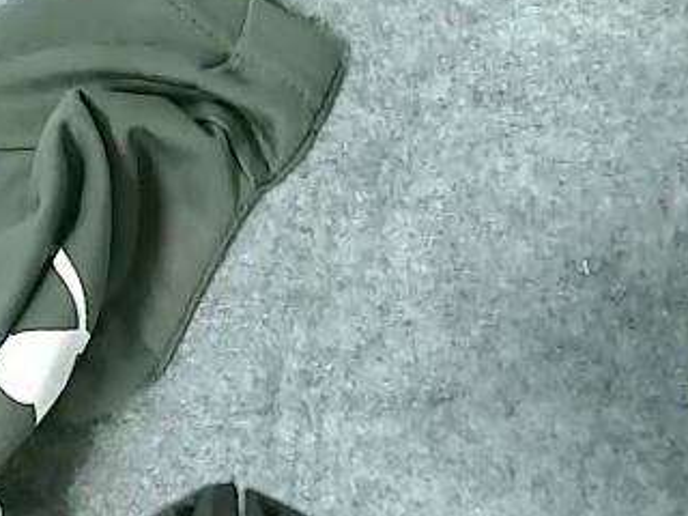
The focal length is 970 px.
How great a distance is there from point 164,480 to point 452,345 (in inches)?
3.26

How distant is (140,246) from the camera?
9.83 inches

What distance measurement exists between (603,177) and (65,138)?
0.437 feet

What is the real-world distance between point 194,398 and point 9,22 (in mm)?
115

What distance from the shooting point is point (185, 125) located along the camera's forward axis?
0.244 m

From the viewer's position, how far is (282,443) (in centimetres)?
24.7

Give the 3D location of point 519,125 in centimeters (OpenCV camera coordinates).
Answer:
(4.5, -3.4, 25.7)

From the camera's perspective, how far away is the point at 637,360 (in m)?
0.241

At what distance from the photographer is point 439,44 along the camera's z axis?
264mm

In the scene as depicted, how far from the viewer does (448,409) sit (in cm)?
24.4

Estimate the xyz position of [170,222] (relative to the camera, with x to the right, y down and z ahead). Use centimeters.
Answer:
(-4.5, -0.9, 25.0)

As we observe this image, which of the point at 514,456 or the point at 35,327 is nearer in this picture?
the point at 35,327

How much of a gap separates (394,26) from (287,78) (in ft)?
0.113

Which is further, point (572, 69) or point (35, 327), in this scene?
point (572, 69)

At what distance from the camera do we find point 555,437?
0.239 m

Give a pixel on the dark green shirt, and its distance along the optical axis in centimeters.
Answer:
(18, 282), 21.9 centimeters

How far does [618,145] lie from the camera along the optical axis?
0.830 feet

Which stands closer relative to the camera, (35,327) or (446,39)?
(35,327)
